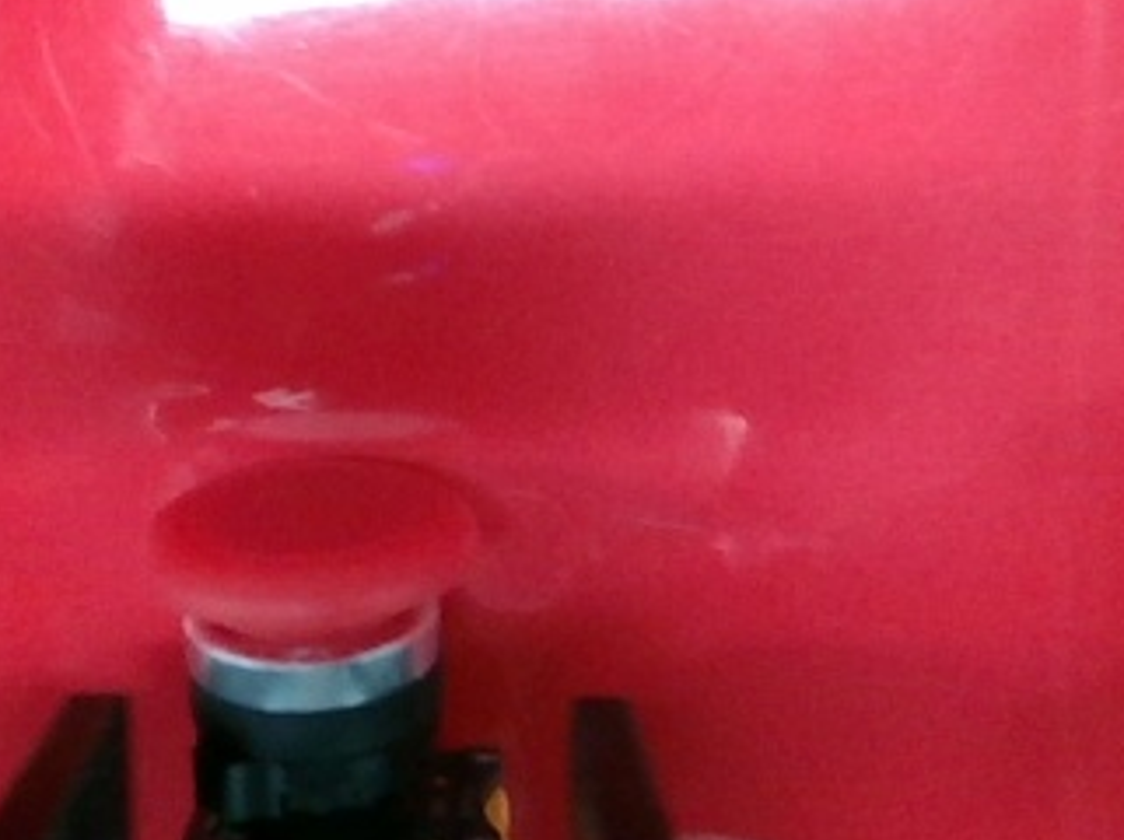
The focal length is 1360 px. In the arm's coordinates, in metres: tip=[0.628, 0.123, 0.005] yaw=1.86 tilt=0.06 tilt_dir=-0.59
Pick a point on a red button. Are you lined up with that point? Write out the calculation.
Red button: at (316, 708)
Going straight down, the gripper lands at: (346, 766)
Gap right in the image ≈ -0.001 m
Gap up in the image ≈ 0.016 m
Image right, in the arm's axes = (cos(yaw), sin(yaw)) = (cos(1.86), sin(1.86)) = (-0.285, 0.958)
Image up, in the arm's axes = (-sin(yaw), cos(yaw)) = (-0.958, -0.285)
Move = gap right × image right + gap up × image up = -0.001 × (-0.285, 0.958) + 0.016 × (-0.958, -0.285) = (-0.015, -0.006) m
Goal = tip + move = (0.628, 0.123) + (-0.015, -0.006) = (0.613, 0.117) m
Distance to move = √((-0.015)² + (-0.006)²) = 0.016 m
Lined up (within 0.02 m)? 0.016 < 0.02, so yes
